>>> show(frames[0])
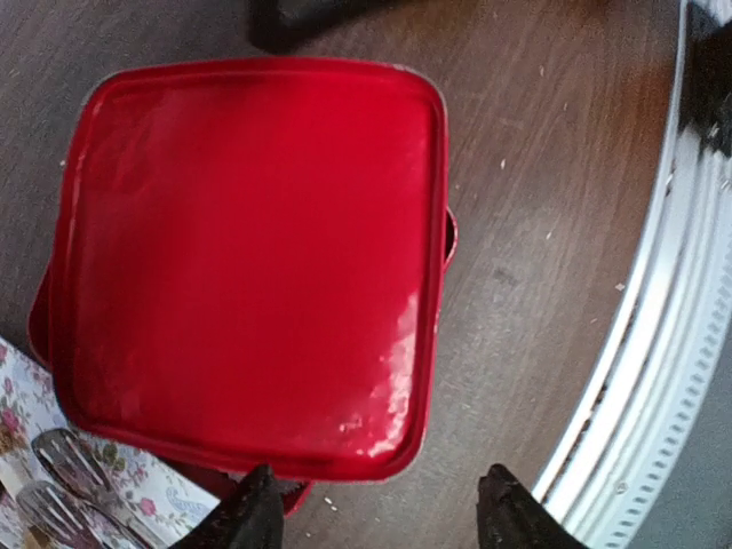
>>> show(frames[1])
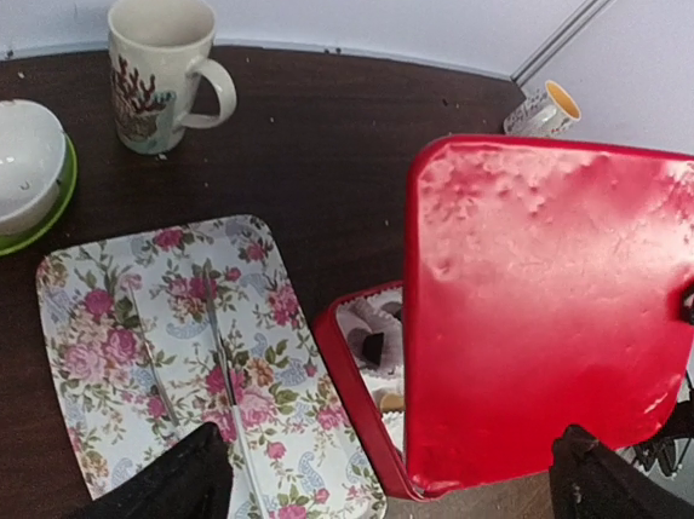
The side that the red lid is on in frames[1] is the right.
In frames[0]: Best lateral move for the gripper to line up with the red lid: left.
